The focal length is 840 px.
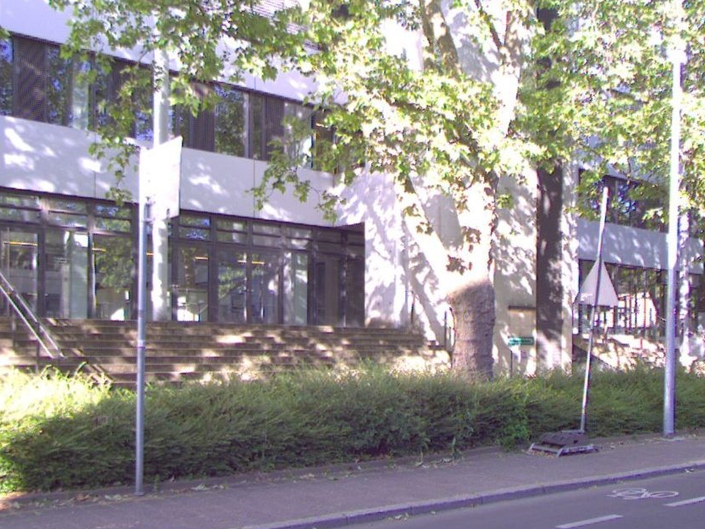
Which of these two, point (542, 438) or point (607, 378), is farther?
point (607, 378)

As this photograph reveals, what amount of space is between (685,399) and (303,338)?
8710 mm

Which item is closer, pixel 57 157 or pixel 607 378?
pixel 607 378

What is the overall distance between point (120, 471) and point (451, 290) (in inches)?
258

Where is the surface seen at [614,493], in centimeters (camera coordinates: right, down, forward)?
(303, 255, 959)

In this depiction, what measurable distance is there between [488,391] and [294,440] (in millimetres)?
3664

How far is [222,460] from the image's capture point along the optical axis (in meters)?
9.49

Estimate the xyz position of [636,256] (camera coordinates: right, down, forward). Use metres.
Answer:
(12.85, -0.28, 38.49)

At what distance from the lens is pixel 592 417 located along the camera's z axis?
1425cm

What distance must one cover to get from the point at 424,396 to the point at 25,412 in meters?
5.69

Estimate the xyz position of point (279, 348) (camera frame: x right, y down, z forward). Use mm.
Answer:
(-1674, 1846, 19132)

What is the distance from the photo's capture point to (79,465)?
8.43 meters

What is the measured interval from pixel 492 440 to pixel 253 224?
1847cm

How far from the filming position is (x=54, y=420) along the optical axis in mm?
8687

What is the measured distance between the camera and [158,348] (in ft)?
56.4

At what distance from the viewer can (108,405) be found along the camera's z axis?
29.8ft

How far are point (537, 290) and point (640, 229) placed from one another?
14783 mm

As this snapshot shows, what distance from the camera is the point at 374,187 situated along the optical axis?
25964 millimetres

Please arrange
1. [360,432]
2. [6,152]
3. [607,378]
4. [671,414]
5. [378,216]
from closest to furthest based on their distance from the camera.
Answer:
1. [360,432]
2. [671,414]
3. [607,378]
4. [6,152]
5. [378,216]

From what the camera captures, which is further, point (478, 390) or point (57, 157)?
point (57, 157)

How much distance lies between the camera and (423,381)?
12.4m

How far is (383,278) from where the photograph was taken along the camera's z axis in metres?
25.3

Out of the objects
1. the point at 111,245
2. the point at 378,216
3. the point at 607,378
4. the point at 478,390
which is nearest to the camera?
the point at 478,390
